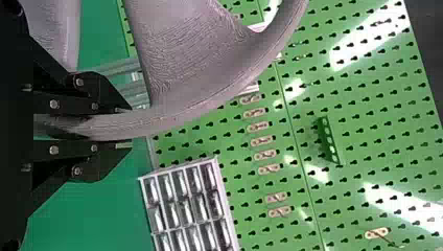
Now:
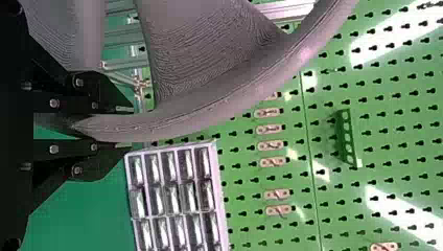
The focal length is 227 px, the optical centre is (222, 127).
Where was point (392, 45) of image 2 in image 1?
[355, 58]
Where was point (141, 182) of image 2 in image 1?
[157, 200]
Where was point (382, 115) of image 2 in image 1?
[357, 117]
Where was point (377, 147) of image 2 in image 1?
[357, 145]
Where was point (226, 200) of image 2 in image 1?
[232, 208]
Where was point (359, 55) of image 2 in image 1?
[330, 69]
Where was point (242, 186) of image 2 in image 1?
[245, 194]
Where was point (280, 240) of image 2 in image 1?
[285, 238]
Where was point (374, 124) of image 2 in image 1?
[351, 126]
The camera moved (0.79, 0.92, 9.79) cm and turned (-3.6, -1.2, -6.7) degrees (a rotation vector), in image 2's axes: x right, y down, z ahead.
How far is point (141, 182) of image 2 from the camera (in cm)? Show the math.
In image 1: (157, 200)
Lens distortion: small
Corrected for the turn = (157, 200) rotated by (3.6, 1.2, 6.7) degrees = (156, 177)
Parallax in x = 156 − 141 = 15 px
Pixels from centre = 156 − 222 = -66 px
Depth = (focal length × move right − pixels from centre × move ahead) / parallax = (227 × 0.79 − (-66) × 9.79) / 15 = (179.33 − (-646.14)) / 15 = 825.47 / 15 = 55.0 cm
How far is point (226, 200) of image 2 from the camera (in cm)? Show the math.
In image 1: (232, 208)
Lens distortion: small
Corrected for the turn = (232, 208) rotated by (3.6, 1.2, 6.7) degrees = (228, 193)
Parallax in y = 193 − 200 = -7 px, too small to triangulate
Depth by eye ≈ 70.6 cm
